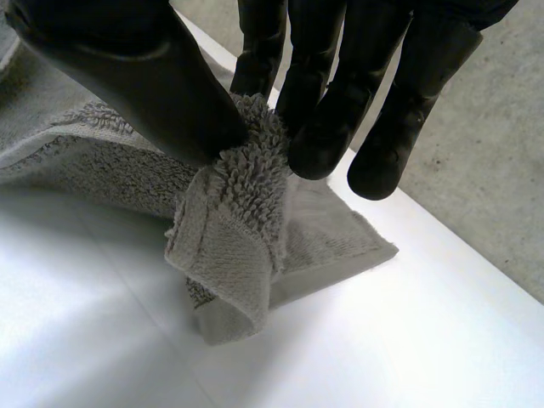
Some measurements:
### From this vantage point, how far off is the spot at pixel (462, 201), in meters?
0.57 m

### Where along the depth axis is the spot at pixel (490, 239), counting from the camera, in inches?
22 in

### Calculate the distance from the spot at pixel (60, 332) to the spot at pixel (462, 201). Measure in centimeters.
60 cm

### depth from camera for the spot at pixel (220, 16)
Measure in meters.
0.79 m

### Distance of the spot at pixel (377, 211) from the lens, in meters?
0.48 m

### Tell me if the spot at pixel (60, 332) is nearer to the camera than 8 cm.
no

